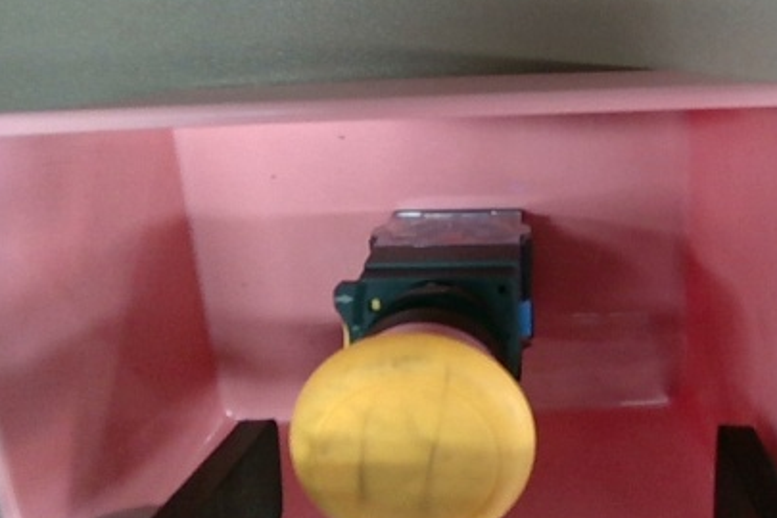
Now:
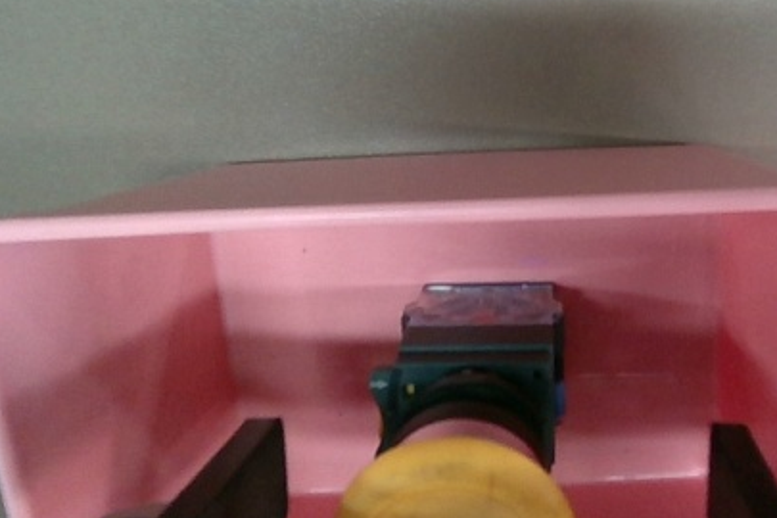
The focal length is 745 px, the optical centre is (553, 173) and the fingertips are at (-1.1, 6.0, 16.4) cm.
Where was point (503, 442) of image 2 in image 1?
[462, 340]
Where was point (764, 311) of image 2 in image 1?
[725, 230]
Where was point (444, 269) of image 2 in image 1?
[414, 196]
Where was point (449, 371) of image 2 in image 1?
[414, 285]
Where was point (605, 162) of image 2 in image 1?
[571, 80]
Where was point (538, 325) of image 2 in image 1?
[504, 244]
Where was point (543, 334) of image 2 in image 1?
[510, 252]
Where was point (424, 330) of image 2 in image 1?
[391, 249]
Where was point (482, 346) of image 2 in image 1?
[447, 263]
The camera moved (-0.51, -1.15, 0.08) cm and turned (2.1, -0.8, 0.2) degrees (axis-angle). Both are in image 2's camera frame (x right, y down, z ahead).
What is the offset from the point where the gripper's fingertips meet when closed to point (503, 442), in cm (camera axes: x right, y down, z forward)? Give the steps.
Match in image 1: (462, 340)
Lens distortion: small
With the camera's turn undone = (462, 340) rotated by (-2.1, 0.8, -0.2) degrees = (472, 369)
Shift in y = 369 − 442 = -73 px
Pixels from centre = 369 − 173 = 196 px
Depth = (focal length × move down − pixels from centre × move ahead) ÷ shift = (745 × (-1.15) − 196 × 0.08) ÷ (-73) = (-856.75 − 15.68) ÷ (-73) = -872.43 ÷ (-73) = 12.0 cm
Right of the camera = (x − centre x) × depth ÷ focal length = (503 − 553) × 12.0 ÷ 745 = -0.8 cm
Down from the camera = (y − centre y) × depth ÷ focal length = (442 − 173) × 12.0 ÷ 745 = 4.3 cm
From the fingertips = (right, down, depth) − fingertips = (-0.8, 4.3, 12.0) − (-1.1, 6.0, 16.4) = (0.3, -1.7, -4.4) cm
Between the fingers? no
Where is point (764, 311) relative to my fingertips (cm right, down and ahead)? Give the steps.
Match in image 1: (725, 230)
Lens distortion: small
With the camera's turn undone = (725, 230) rotated by (-2.1, 0.8, -0.2) degrees = (737, 257)
Shift in y = 257 − 311 = -54 px
Pixels from centre = 257 − 173 = 84 px
Depth = (focal length × move down − pixels from centre × move ahead) ÷ shift = (745 × (-1.15) − 84 × 0.08) ÷ (-54) = (-856.75 − 6.72) ÷ (-54) = -863.47 ÷ (-54) = 16.0 cm
Right of the camera = (x − centre x) × depth ÷ focal length = (764 − 553) × 16.0 ÷ 745 = 4.5 cm
Down from the camera = (y − centre y) × depth ÷ focal length = (311 − 173) × 16.0 ÷ 745 = 3.0 cm
From the fingertips = (right, down, depth) − fingertips = (4.5, 3.0, 16.0) − (-1.1, 6.0, 16.4) = (5.6, -3.0, -0.4) cm
Between the fingers? no
